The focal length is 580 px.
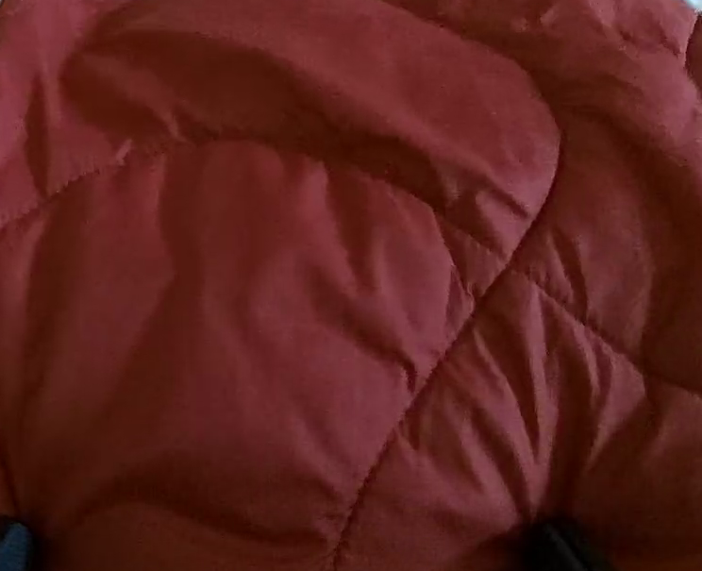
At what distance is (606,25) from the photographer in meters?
0.181

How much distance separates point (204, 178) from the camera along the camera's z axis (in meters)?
0.122

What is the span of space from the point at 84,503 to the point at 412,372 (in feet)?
0.215

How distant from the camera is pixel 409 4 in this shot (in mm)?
194

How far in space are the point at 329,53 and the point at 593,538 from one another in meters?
0.131

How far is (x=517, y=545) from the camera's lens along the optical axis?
0.100 metres

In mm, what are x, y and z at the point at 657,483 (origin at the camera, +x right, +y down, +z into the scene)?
(61, 36, 98)

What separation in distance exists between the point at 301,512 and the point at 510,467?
39mm

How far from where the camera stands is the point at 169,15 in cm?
17.1

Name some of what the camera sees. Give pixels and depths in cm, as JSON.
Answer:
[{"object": "red quilted coat", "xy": [309, 351], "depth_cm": 10.1}]

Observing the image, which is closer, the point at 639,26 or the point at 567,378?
the point at 567,378

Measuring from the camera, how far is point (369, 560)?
9.2 cm

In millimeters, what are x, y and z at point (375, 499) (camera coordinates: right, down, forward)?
(5, 36, 95)

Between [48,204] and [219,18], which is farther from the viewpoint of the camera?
[219,18]

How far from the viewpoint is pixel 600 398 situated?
0.104 meters

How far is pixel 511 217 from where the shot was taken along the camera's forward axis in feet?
0.385

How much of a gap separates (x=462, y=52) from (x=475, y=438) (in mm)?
117

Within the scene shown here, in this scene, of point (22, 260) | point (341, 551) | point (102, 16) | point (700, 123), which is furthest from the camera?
point (102, 16)
